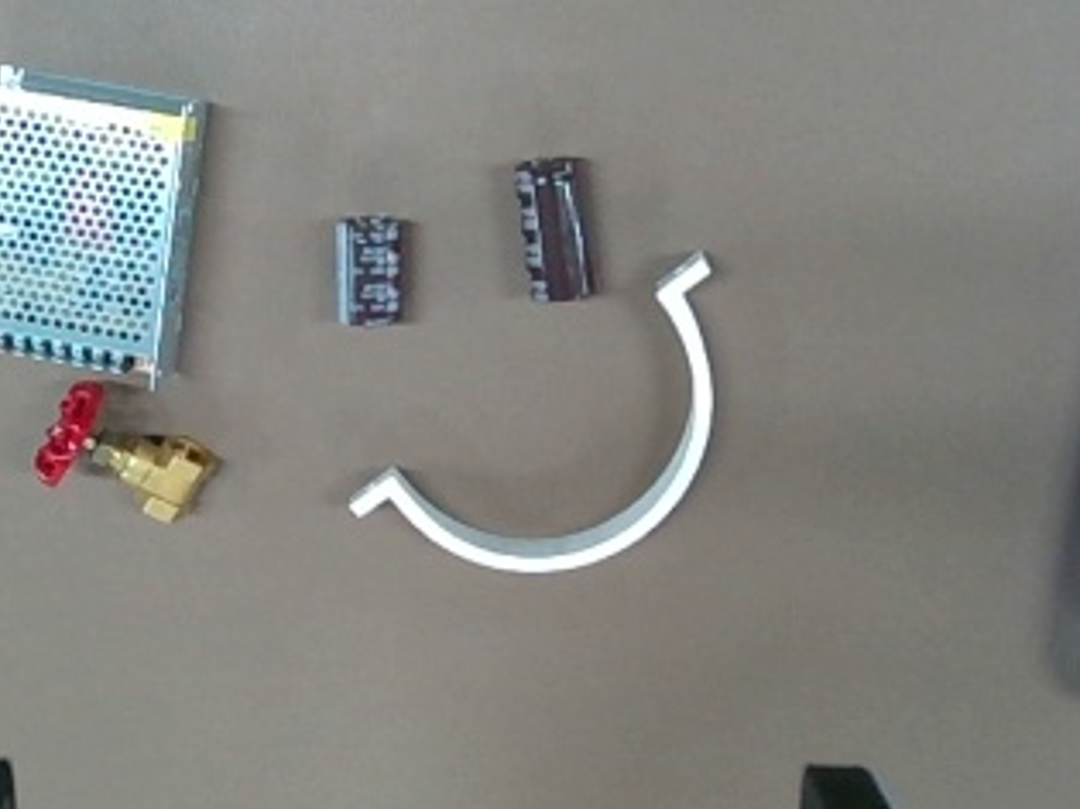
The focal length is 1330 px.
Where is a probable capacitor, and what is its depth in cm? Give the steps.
Pixel: (553, 183)
Edge pixels: (548, 158), (563, 301)
Size in pixels = √((563 - 548)² + (301 - 158)²) = 144 px
Actual size ≈ 6.3 cm
Depth = focal length × actual size / size in pixels = 1330 × 6.3 / 144 = 58.2 cm
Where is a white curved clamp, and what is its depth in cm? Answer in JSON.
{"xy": [612, 536], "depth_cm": 61.5}
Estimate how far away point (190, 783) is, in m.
0.678
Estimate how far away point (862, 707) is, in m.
0.649
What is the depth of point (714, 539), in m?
0.635
